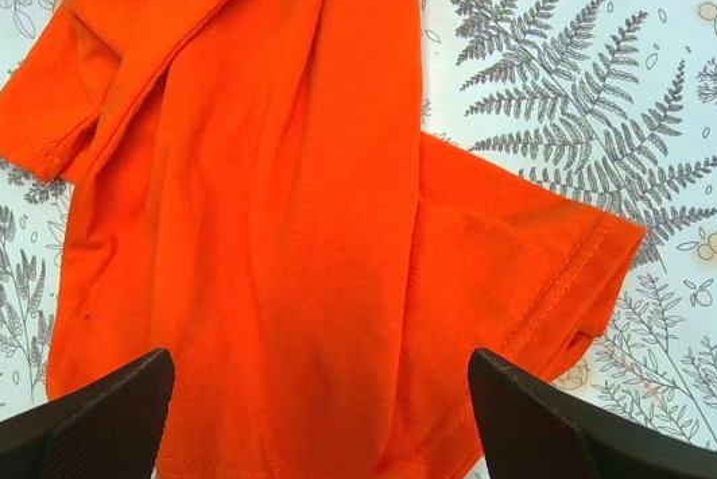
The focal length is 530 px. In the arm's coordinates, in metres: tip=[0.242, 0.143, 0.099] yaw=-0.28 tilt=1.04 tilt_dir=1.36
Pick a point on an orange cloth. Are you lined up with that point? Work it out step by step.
Orange cloth: pixel (321, 259)
Where the gripper would land if lowered straight down: (342, 367)
Error right in the picture ≈ -0.009 m
Error up in the picture ≈ 0.044 m
Picture right, in the arm's axes = (cos(yaw), sin(yaw)) = (cos(-0.28), sin(-0.28)) = (0.961, -0.276)
Picture up, in the arm's axes = (-sin(yaw), cos(yaw)) = (0.276, 0.961)
Move = error right × picture right + error up × picture up = -0.009 × (0.961, -0.276) + 0.044 × (0.276, 0.961) = (0.003, 0.045) m
New position = tip + move = (0.242, 0.143) + (0.003, 0.045) = (0.245, 0.188) m
Distance to move = √(0.003² + 0.045²) = 0.045 m
Lined up (within 0.02 m)? 0.045 ≥ 0.02, so no
